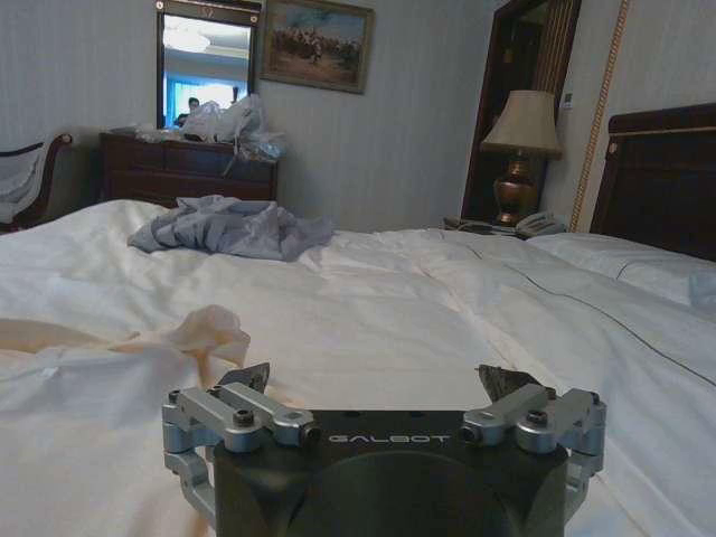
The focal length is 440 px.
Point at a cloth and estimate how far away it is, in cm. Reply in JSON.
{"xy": [260, 229], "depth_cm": 118.7}
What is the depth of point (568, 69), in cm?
242.2
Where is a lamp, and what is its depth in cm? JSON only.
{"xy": [523, 131], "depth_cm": 227.4}
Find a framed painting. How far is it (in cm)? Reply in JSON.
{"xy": [317, 39], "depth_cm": 333.0}
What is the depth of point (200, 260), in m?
1.023
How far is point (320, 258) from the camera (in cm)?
122.4
